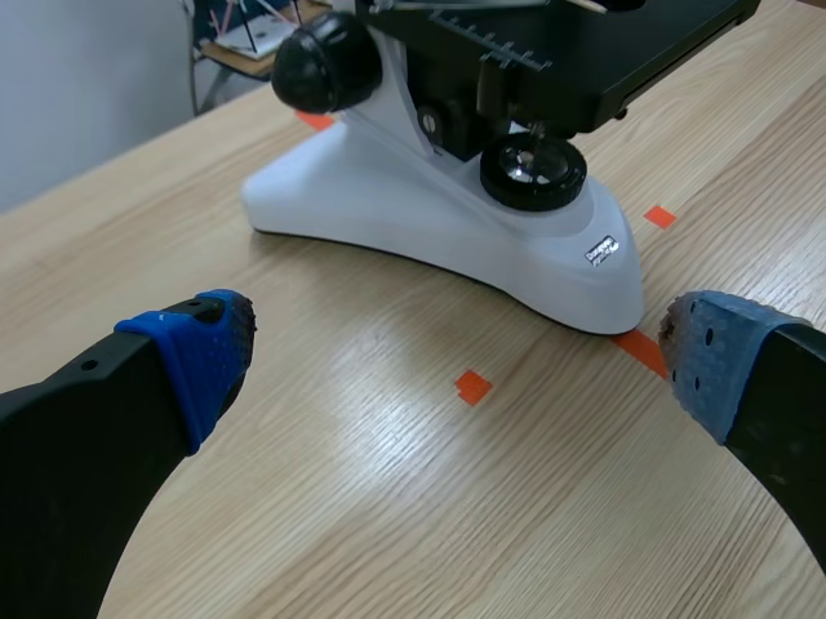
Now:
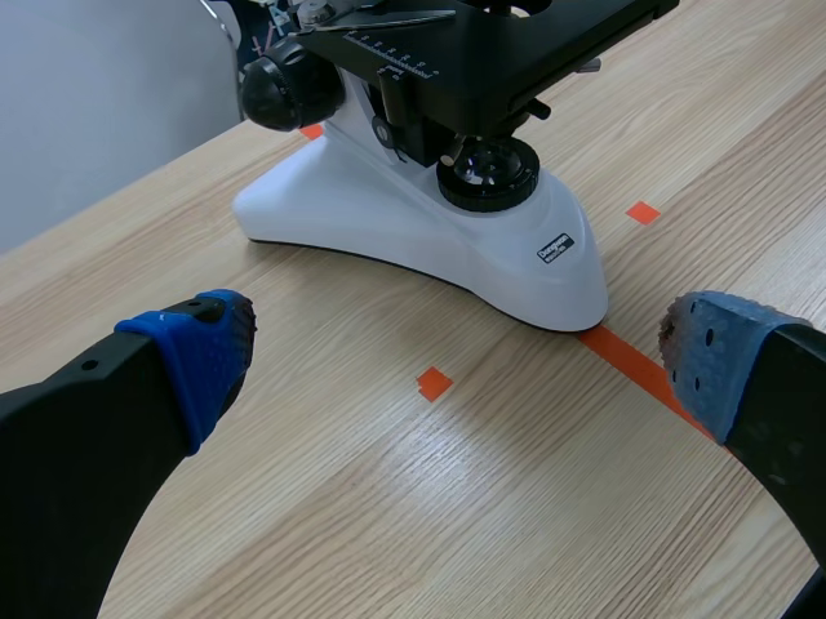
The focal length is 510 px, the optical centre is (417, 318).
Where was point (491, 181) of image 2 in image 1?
[541, 180]
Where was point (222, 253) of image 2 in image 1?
[223, 244]
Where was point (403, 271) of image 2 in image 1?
[427, 268]
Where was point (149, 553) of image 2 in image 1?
[175, 579]
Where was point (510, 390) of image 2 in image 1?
[552, 393]
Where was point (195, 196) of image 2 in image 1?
[184, 180]
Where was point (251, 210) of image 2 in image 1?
[263, 199]
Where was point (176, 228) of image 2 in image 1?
[165, 215]
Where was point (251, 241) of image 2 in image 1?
[256, 232]
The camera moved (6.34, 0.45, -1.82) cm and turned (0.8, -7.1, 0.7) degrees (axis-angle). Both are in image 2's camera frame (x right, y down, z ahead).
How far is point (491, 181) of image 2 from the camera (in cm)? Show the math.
Same point in image 1: (541, 180)
Lens distortion: small
With the camera's turn undone = (541, 180) rotated by (-0.8, 7.1, -0.7) degrees = (608, 180)
Shift in x = 608 - 491 = 117 px
Pixels from centre = 608 - 417 = 191 px
Depth = (focal length * move right - pixels from centre * move ahead) / shift = (510 * 6.34 - 191 * (-1.82)) / 117 = (3233.4 - (-347.62)) / 117 = 3581.02 / 117 = 30.6 cm
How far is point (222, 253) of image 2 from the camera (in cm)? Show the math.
Same point in image 1: (223, 244)
Lens distortion: small
With the camera's turn undone = (223, 244) rotated by (-0.8, 7.1, -0.7) degrees = (292, 256)
Shift in x = 292 - 222 = 70 px
Pixels from centre = 292 - 417 = -125 px
Depth = (focal length * move right - pixels from centre * move ahead) / shift = (510 * 6.34 - (-125) * (-1.82)) / 70 = (3233.4 - 227.5) / 70 = 3005.9 / 70 = 42.9 cm
